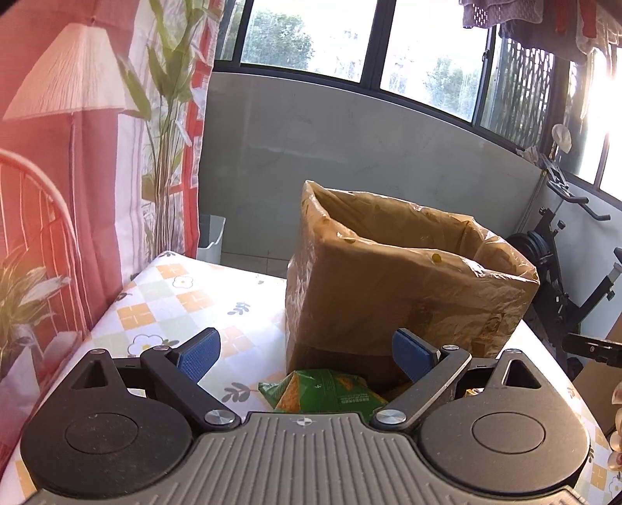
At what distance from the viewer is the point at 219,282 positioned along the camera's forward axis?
1.731 feet

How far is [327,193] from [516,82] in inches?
82.66

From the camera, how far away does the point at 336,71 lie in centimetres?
130.8

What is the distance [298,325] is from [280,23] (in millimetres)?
1579

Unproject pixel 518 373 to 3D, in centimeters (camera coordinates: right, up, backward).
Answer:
(7.3, -3.7, -7.4)

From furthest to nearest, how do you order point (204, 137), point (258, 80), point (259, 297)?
point (204, 137) → point (258, 80) → point (259, 297)

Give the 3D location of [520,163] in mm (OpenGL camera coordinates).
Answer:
(1414, 652, -1441)

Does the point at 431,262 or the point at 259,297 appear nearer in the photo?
the point at 431,262

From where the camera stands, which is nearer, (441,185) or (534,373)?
(534,373)

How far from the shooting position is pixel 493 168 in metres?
1.460

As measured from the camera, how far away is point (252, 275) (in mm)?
574

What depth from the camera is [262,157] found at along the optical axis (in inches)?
53.86

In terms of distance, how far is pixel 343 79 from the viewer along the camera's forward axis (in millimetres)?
1329

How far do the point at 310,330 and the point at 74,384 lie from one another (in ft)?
0.795

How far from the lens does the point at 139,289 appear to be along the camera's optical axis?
454 mm

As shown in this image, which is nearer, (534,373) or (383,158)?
(534,373)

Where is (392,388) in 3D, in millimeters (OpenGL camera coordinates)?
(110, -159, -332)

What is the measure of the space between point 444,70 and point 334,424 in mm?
1899

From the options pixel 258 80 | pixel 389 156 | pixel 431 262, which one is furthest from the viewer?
pixel 389 156

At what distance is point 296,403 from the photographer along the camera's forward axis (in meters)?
0.234

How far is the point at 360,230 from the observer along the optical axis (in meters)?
0.432

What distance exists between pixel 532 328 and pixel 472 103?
4.783 feet

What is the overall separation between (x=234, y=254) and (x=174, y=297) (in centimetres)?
118.1
